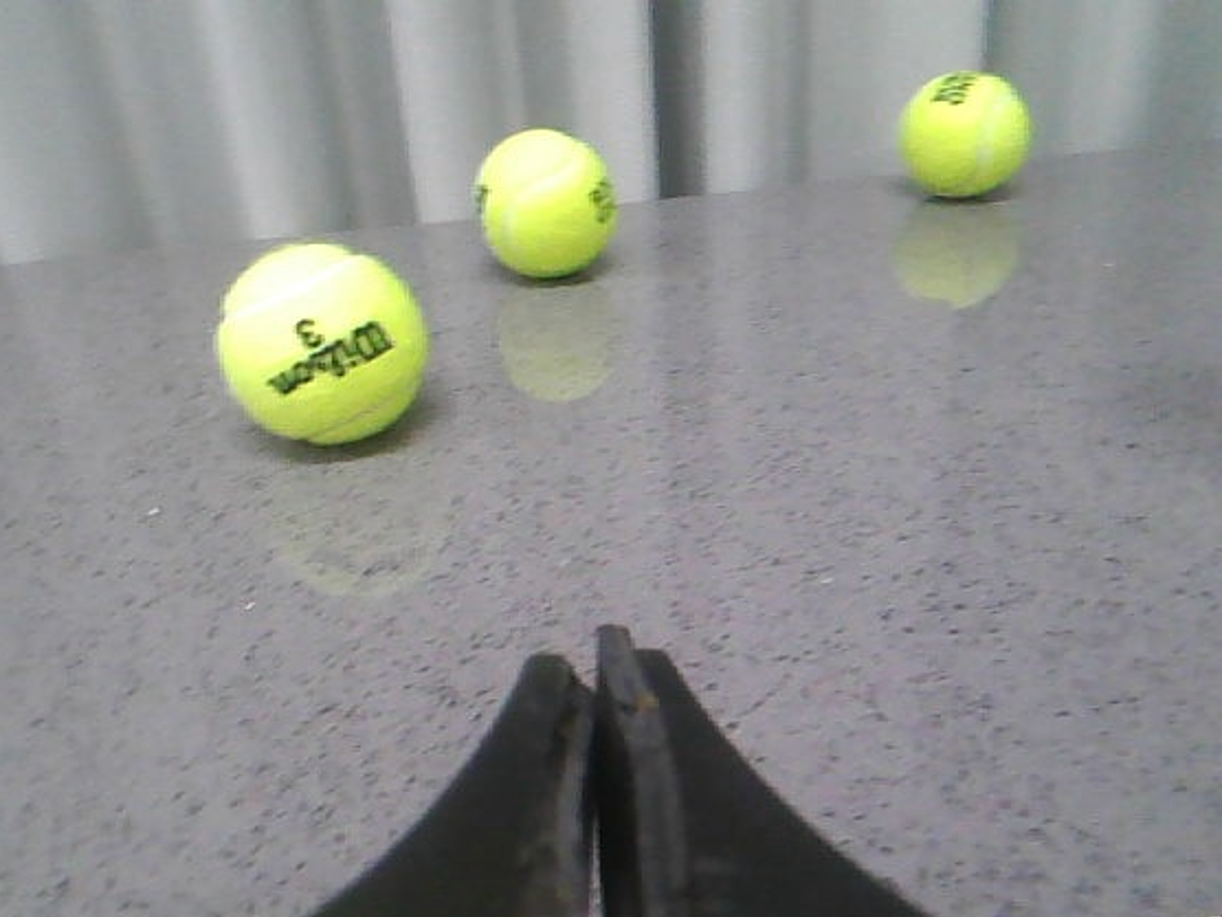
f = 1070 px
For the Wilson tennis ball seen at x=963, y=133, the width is 6.6 cm.
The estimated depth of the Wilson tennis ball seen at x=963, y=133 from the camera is 56.5 cm.
